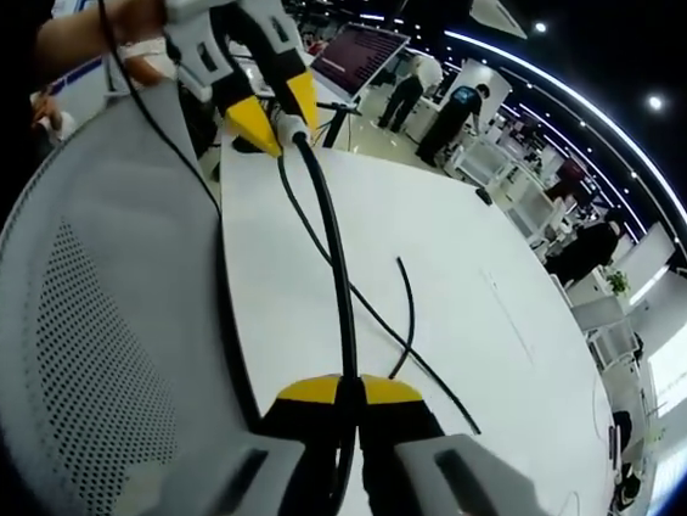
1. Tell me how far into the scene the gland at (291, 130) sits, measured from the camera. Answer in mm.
136mm
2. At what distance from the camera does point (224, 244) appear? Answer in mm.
344mm
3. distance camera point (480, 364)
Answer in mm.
384mm
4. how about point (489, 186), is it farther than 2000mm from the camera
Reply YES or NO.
YES
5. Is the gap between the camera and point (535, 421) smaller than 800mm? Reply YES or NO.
YES
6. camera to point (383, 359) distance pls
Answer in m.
0.326m
